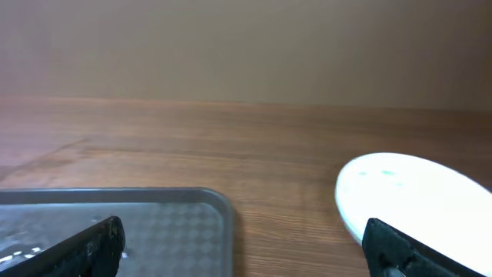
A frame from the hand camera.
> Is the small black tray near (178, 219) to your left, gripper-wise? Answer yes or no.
yes
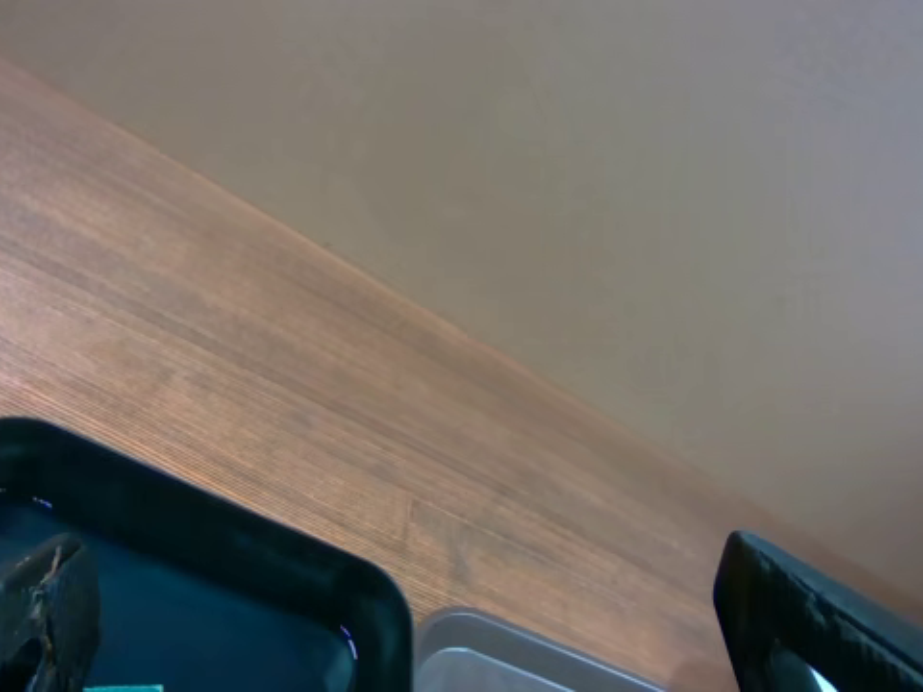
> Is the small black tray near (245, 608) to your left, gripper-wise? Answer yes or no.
yes
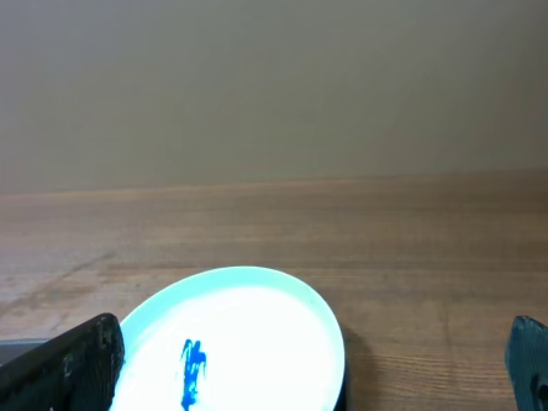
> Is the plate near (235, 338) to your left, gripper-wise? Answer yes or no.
yes
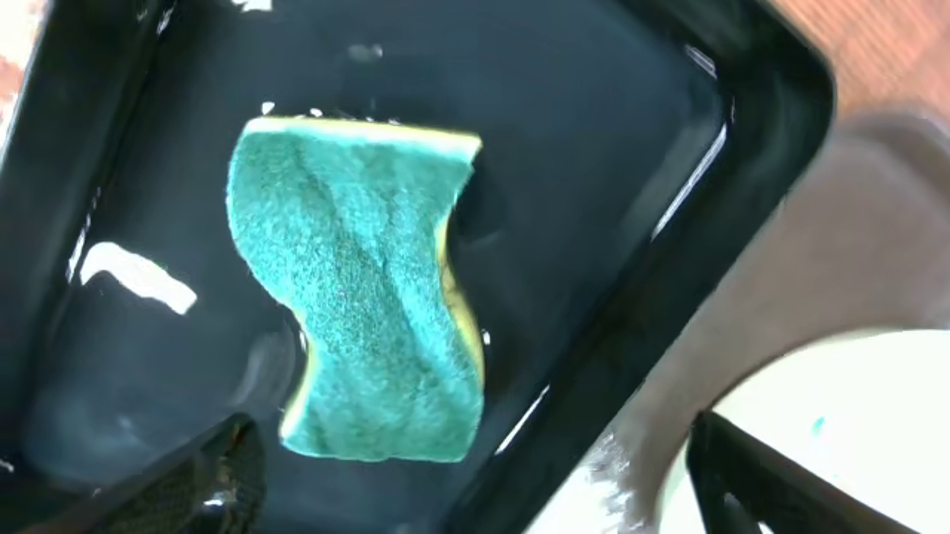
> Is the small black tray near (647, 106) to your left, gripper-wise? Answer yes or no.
no
